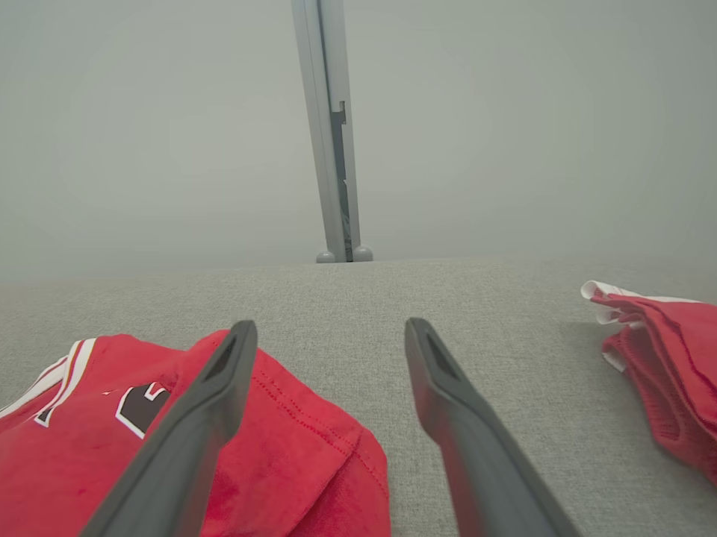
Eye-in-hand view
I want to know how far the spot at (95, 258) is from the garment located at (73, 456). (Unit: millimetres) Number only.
750

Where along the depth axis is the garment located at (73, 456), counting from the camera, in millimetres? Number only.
171

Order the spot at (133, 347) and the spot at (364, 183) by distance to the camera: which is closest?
spot at (133, 347)

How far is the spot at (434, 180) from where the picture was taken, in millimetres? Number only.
674

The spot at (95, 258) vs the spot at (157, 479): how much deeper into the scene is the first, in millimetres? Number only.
714

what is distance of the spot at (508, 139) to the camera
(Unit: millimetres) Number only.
634

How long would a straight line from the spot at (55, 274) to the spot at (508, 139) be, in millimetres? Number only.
985

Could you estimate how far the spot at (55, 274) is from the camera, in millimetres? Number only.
788

